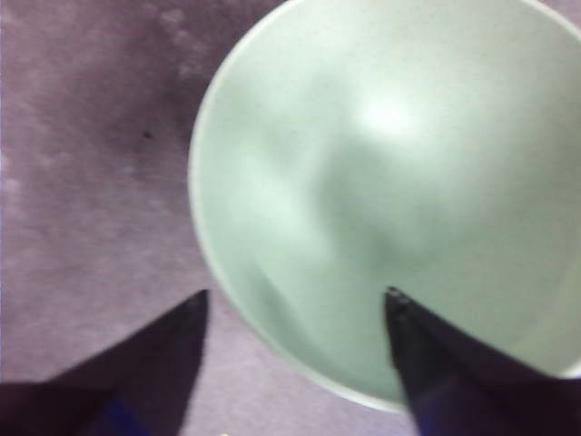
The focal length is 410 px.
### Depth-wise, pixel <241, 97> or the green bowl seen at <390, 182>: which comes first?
Pixel <241, 97>

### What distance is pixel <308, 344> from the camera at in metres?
0.156 m

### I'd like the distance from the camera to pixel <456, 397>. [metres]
0.087 m

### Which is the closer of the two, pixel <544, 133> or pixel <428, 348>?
Pixel <428, 348>

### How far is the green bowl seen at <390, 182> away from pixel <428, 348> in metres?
0.132 m

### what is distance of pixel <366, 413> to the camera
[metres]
0.252 m

